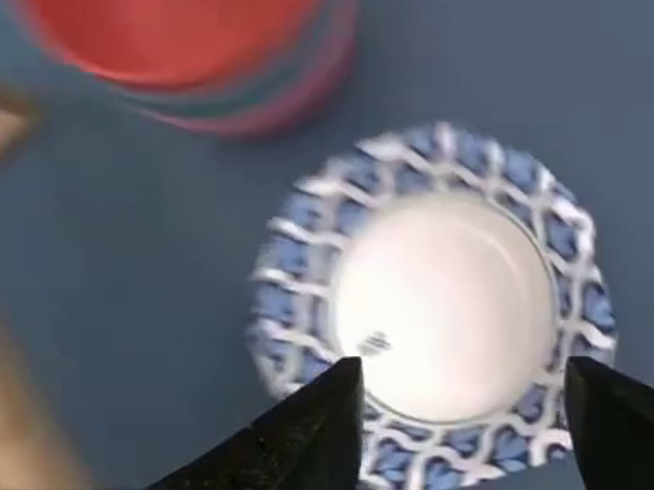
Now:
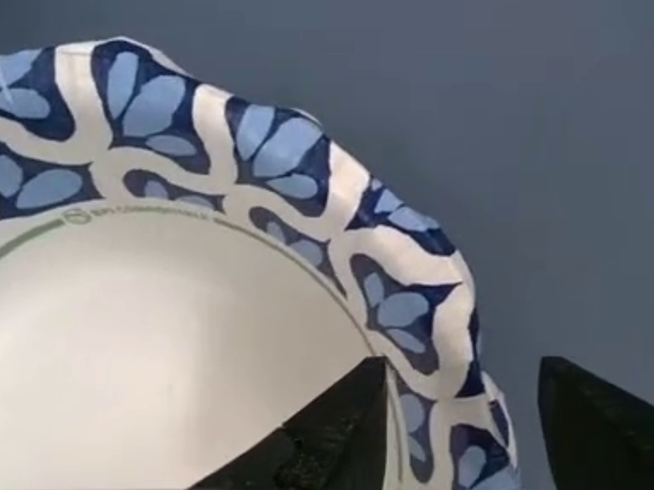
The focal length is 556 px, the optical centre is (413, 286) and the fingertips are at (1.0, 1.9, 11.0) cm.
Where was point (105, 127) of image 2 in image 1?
[450, 157]
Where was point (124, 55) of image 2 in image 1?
[460, 129]
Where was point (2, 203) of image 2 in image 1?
[399, 191]
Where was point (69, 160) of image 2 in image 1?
[424, 168]
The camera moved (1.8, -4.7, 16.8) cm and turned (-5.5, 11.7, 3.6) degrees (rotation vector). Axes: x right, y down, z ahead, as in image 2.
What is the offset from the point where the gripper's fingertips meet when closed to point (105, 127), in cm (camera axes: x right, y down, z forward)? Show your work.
In image 1: (450, 157)
Lens distortion: small
Corrected for the turn = (450, 157) rotated by (5.5, -11.7, -3.6) degrees = (325, 99)
Disparity in x = 325 - 105 = 220 px
Pixels from centre = 325 - 413 = -88 px
Depth = (focal length · move right - pixels from centre · move ahead) / disparity = (556 · 1.8 - (-88) · 16.8) / 220 = (1000.8 - (-1478.4)) / 220 = 2479.2 / 220 = 11.3 cm
Right of the camera = (x - centre x) · depth / focal length = (105 - 413) · 11.3 / 556 = -6.3 cm
Down from the camera = (y - centre y) · depth / focal length = (127 - 286) · 11.3 / 556 = -3.2 cm
From the fingertips = (right, down, depth) - fingertips = (-6.3, -3.2, 11.3) - (1.0, 1.9, 11.0) = (-7.3, -5.1, 0.3) cm
Between the fingers? no
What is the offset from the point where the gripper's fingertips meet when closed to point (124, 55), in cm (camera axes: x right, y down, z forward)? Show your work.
In image 1: (460, 129)
Lens distortion: small
Corrected for the turn = (460, 129) rotated by (5.5, -11.7, -3.6) degrees = (334, 69)
Disparity in x = 334 - 124 = 210 px
Pixels from centre = 334 - 413 = -79 px
Depth = (focal length · move right - pixels from centre · move ahead) / disparity = (556 · 1.8 - (-79) · 16.8) / 210 = (1000.8 - (-1327.2)) / 210 = 2328 / 210 = 11.1 cm
Right of the camera ≈ -5.9 cm
Down from the camera ≈ -4.7 cm
From the fingertips = (right, down, depth) - fingertips = (-5.9, -4.7, 11.1) - (1.0, 1.9, 11.0) = (-6.9, -6.6, 0.1) cm
Between the fingers? no
